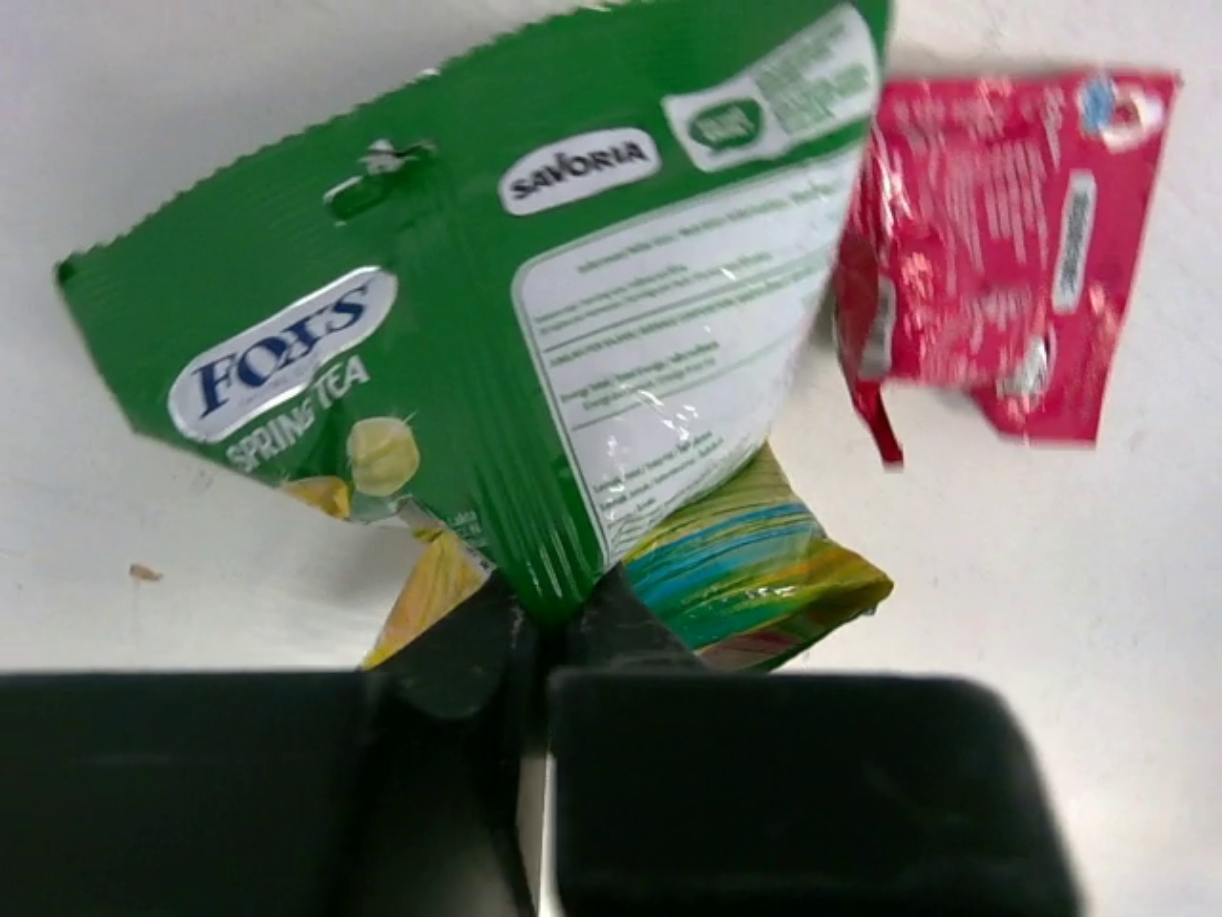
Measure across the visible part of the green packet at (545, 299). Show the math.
Actual span ~ 7.2 cm
Opposite edges: (439, 71), (652, 528)
Span in the image = sqrt((652 - 439)**2 + (528 - 71)**2) = 504 px
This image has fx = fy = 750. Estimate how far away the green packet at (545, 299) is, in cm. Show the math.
Distance from the camera = focal length * actual span / span in the image = 750 * 7.2 / 504 = 10.7 cm
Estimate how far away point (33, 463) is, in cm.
16.1
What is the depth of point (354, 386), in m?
0.107
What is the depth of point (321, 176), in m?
0.108
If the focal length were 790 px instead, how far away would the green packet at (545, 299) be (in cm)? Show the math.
Distance from the camera = focal length * actual span / span in the image = 790 * 7.2 / 504 = 11.3 cm
